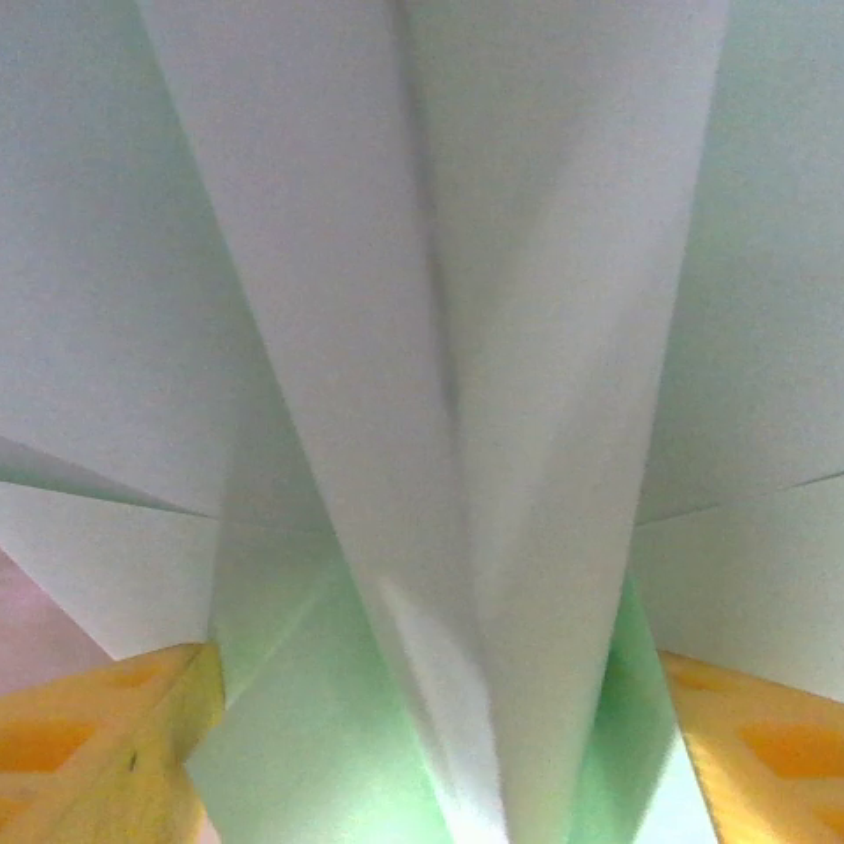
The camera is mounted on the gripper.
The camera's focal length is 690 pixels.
The distance from the fingertips to the paper at (816, 588) is 5.1 cm.
